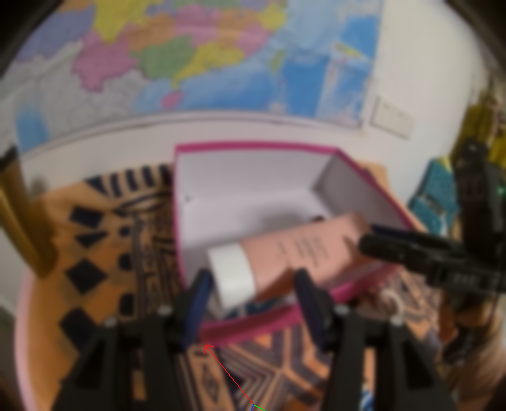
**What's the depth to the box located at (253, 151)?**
roughly 29.5 cm

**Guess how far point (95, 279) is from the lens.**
roughly 19.4 cm

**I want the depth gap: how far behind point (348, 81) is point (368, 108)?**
roughly 5.9 cm

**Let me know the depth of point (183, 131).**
roughly 29.1 cm

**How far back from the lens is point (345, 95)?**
roughly 32.5 cm

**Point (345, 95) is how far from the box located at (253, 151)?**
roughly 26.0 cm

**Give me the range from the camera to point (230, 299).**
roughly 11.2 cm

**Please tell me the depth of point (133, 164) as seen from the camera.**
roughly 29.3 cm

